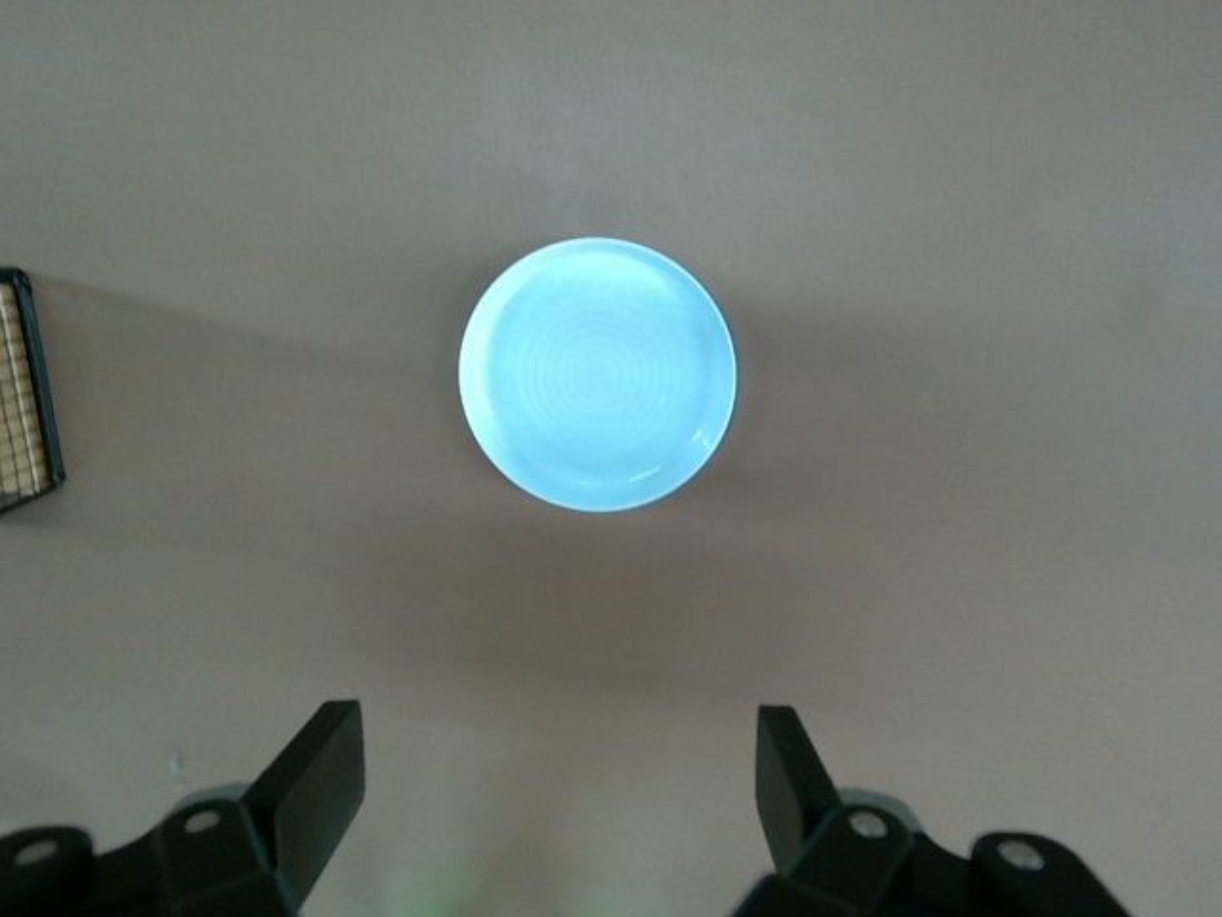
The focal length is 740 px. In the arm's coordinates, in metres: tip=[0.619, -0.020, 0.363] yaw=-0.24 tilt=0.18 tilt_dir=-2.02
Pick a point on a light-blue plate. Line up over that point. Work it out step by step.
Light-blue plate: at (596, 362)
Spot straight below the gripper: (614, 396)
Gap right in the picture ≈ -0.012 m
Gap up in the picture ≈ 0.024 m
Picture right, in the arm's axes = (cos(yaw), sin(yaw)) = (cos(-0.24), sin(-0.24)) = (0.971, -0.238)
Picture up, in the arm's axes = (-sin(yaw), cos(yaw)) = (0.238, 0.971)
Move = gap right * picture right + gap up * picture up = -0.012 * (0.971, -0.238) + 0.024 * (0.238, 0.971) = (-0.006, 0.026) m
Goal = tip + move = (0.619, -0.020) + (-0.006, 0.026) = (0.613, 0.006) m
Distance to move = sqrt((-0.006)^2 + 0.026^2) = 0.027 m
Lined up before moving (within 0.02 m)? 0.027 >= 0.02, so no
